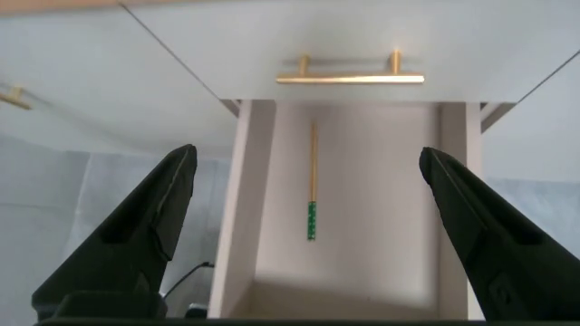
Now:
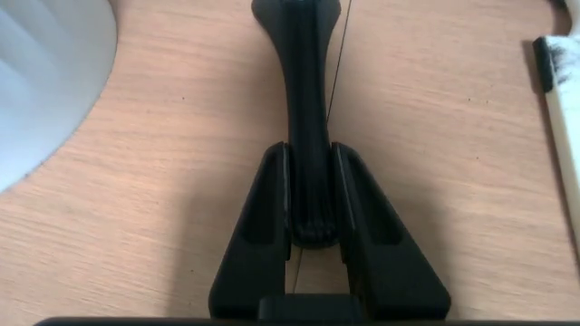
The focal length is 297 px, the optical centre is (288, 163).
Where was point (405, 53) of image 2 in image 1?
out of view
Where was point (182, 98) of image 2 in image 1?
out of view
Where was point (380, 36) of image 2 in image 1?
out of view
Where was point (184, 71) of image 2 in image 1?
out of view
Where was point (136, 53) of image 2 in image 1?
out of view
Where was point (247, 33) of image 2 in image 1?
out of view
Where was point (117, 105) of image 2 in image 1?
out of view
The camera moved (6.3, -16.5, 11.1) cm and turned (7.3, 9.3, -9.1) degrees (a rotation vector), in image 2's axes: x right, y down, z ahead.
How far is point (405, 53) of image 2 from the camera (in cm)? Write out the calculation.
In image 1: out of view, so can't triangulate
Depth by eye ≈ 15.5 cm
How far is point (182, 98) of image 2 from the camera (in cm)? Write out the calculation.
In image 1: out of view, so can't triangulate
Depth by eye ≈ 15.2 cm
